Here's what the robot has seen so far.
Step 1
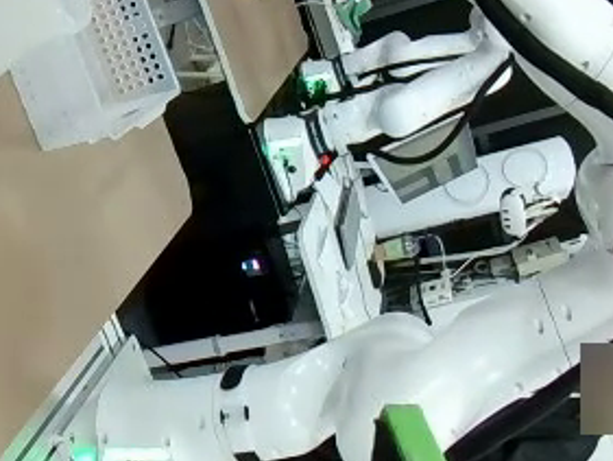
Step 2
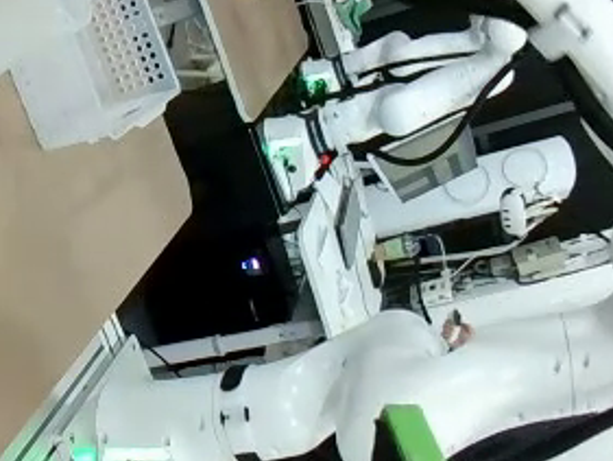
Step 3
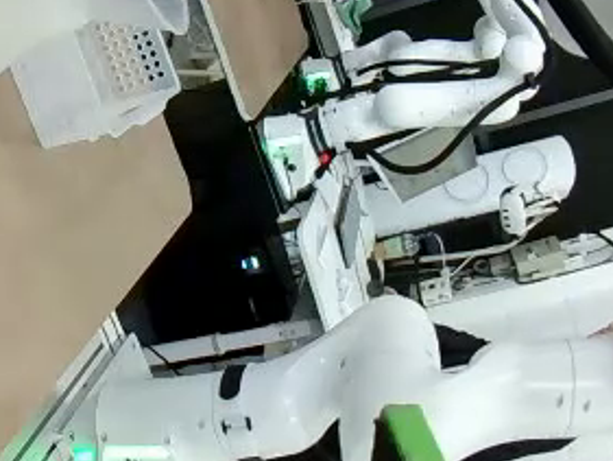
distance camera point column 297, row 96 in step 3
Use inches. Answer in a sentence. Point column 297, row 96 in step 3 lies at roughly 96.8 inches from the camera.
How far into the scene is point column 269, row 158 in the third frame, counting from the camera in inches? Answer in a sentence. The z-distance from the camera to point column 269, row 158 in the third frame is 75.5 inches.
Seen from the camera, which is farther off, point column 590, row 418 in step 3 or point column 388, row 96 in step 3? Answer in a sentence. Of the two, point column 590, row 418 in step 3 and point column 388, row 96 in step 3, the farther is point column 388, row 96 in step 3.
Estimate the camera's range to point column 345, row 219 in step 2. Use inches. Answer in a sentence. Point column 345, row 219 in step 2 sits 95.4 inches from the camera.
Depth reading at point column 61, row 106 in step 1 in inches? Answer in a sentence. From where the picture was taken, point column 61, row 106 in step 1 is about 25.4 inches away.
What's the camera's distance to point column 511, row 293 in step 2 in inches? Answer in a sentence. The picture puts point column 511, row 293 in step 2 at a depth of 199.4 inches.
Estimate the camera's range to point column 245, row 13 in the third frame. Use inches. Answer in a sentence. The distance from the camera to point column 245, row 13 in the third frame is 80.0 inches.
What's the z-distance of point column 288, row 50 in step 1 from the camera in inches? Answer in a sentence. Point column 288, row 50 in step 1 sits 96.1 inches from the camera.
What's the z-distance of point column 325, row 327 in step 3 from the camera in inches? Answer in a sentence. The z-distance from the camera to point column 325, row 327 in step 3 is 78.7 inches.
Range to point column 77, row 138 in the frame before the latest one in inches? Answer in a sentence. The camera sees point column 77, row 138 in the frame before the latest one at a depth of 25.8 inches.
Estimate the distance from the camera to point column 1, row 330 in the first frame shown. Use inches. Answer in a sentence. Point column 1, row 330 in the first frame shown has a depth from the camera of 21.6 inches.
